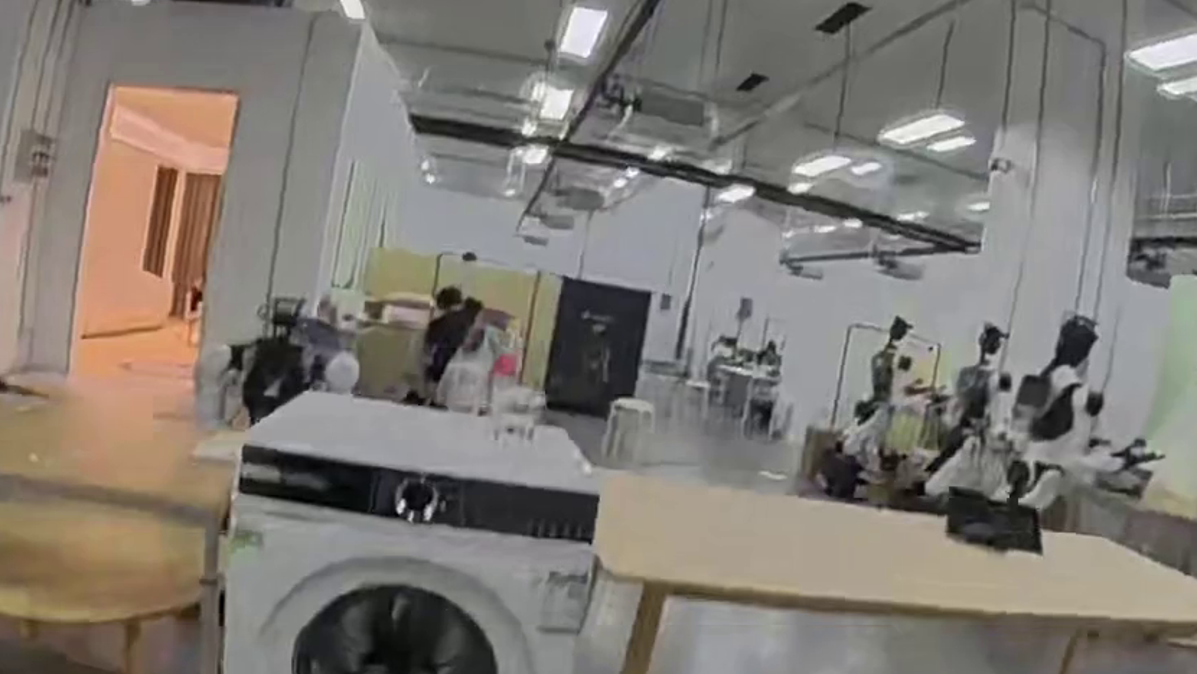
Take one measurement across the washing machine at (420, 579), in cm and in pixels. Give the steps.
Actual size ~ 58.3 cm
Edge pixels: (228, 555), (587, 601)
Size in pixels = sqrt((587 - 228)**2 + (601 - 555)**2) = 362 px
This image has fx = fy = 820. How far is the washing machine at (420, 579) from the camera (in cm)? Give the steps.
Distance from the camera = focal length * actual size / size in pixels = 820 * 58.3 / 362 = 132.1 cm
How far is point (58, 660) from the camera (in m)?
1.86
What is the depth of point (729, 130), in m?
8.62
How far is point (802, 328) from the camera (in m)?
8.17
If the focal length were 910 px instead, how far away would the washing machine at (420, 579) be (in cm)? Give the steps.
Distance from the camera = focal length * actual size / size in pixels = 910 * 58.3 / 362 = 146.6 cm
